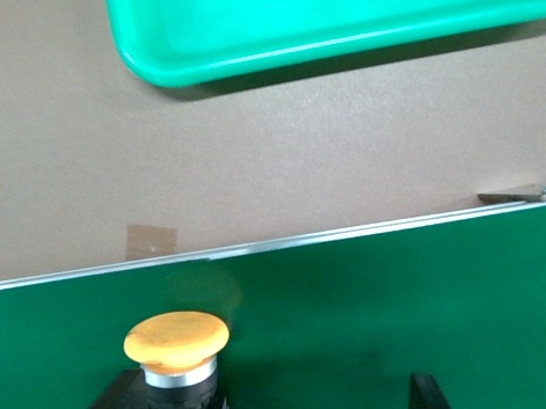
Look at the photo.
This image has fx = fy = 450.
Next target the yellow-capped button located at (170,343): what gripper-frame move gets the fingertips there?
42 mm left / 12 mm up / 8 mm forward
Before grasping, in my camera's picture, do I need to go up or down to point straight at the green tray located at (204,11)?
up
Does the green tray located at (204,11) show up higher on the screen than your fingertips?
yep
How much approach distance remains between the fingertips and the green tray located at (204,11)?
103 mm
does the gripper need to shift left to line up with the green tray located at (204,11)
yep
